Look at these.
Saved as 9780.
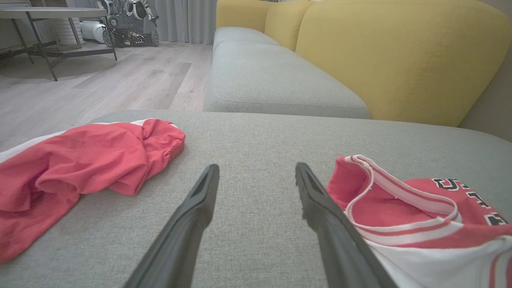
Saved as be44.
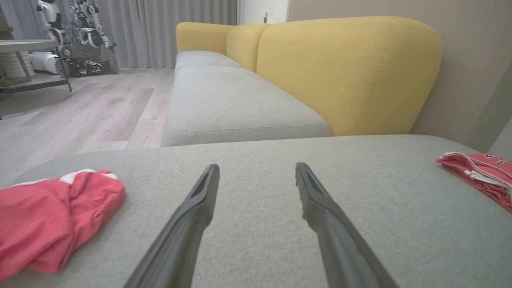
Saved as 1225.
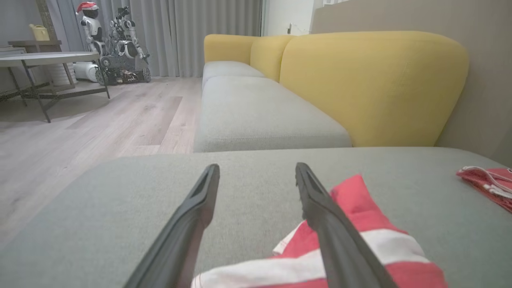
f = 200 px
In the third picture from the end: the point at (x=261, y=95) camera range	0.60 m.
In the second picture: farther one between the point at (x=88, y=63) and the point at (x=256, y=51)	The point at (x=88, y=63).
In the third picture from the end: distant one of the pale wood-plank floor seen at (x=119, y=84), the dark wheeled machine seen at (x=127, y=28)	The dark wheeled machine.
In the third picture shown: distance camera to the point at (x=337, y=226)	0.07 m.
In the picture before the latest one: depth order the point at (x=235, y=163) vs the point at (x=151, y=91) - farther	The point at (x=151, y=91).
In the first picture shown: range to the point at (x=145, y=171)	0.22 m.
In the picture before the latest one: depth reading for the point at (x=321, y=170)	0.34 m.
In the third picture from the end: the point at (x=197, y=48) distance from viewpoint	2.93 m.
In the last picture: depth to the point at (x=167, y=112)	1.79 m.
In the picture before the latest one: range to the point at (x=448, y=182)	0.34 m.
